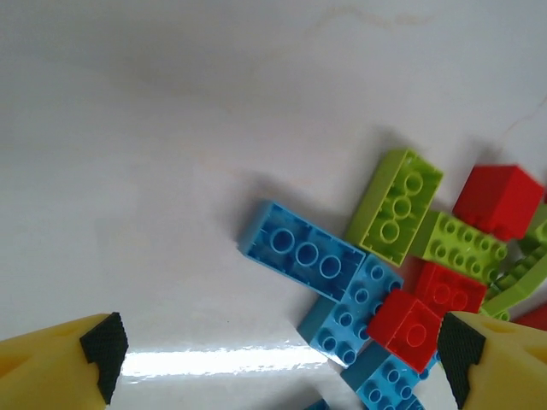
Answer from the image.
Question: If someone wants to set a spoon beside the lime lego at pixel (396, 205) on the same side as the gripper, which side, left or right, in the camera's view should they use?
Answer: left

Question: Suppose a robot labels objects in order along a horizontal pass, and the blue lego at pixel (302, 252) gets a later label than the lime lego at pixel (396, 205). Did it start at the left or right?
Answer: right

